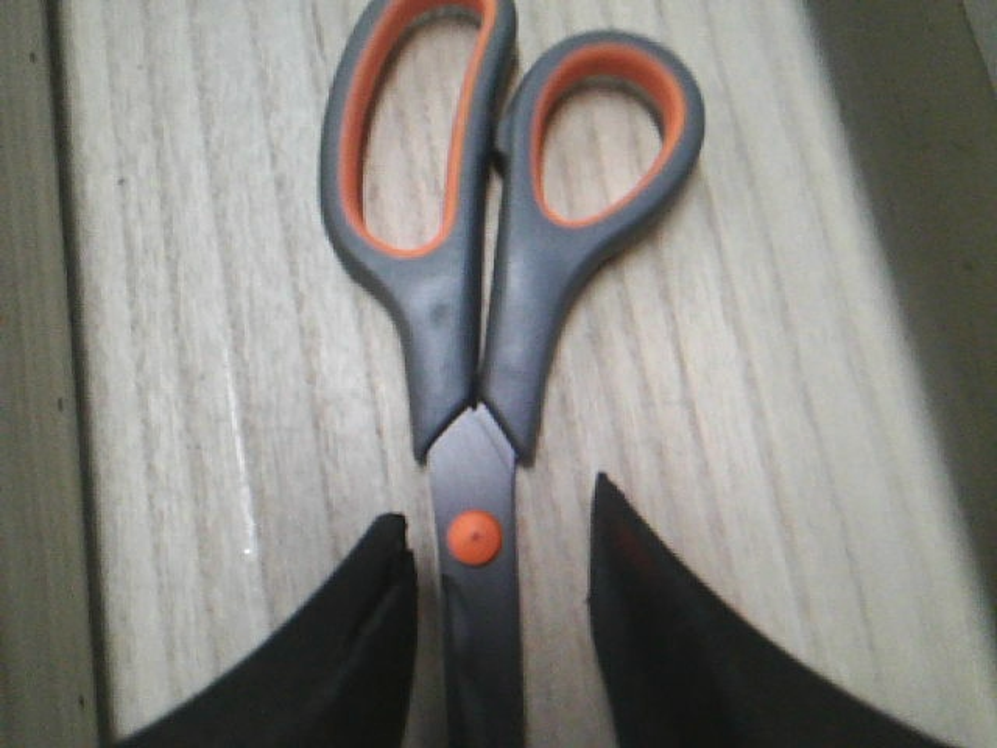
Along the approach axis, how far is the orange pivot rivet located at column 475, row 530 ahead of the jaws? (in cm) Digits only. 2.4
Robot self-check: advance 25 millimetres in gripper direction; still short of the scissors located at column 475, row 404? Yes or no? yes
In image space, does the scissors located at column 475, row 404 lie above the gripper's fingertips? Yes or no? yes
